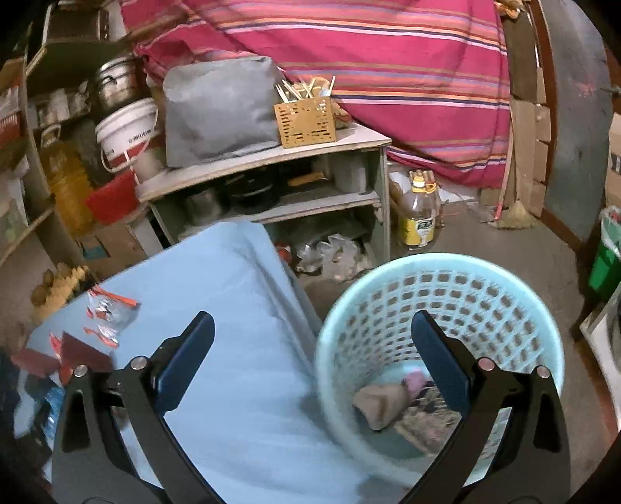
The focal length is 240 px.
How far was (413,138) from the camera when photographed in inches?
36.25

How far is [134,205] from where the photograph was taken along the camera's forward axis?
65.6 centimetres

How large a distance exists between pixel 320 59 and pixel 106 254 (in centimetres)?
104.1

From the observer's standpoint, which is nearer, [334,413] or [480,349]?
[334,413]

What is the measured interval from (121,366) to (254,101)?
2.255 feet

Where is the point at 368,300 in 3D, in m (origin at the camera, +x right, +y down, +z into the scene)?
(0.065, 0.059, 0.255)

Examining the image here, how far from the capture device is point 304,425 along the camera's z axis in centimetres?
15.3

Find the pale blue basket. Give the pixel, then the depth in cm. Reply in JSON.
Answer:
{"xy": [439, 260], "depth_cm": 25.6}

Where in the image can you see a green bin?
[606, 264]

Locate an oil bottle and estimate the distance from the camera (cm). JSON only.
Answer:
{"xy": [417, 217], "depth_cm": 91.6}

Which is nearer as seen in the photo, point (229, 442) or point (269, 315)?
point (229, 442)

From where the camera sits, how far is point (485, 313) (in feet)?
0.796

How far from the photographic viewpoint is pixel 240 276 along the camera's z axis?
0.321 m

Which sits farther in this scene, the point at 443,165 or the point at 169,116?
the point at 443,165

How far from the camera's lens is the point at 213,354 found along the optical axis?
22.3 centimetres

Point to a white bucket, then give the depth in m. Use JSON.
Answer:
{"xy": [124, 132], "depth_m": 0.621}

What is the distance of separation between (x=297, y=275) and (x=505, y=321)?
0.817 meters

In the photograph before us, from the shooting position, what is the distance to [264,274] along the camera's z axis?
0.335 m

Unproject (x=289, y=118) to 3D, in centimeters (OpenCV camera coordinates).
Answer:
(-5.4, -34.5, 57.8)

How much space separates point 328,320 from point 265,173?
652mm

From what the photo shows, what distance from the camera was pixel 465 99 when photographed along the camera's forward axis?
2.615ft
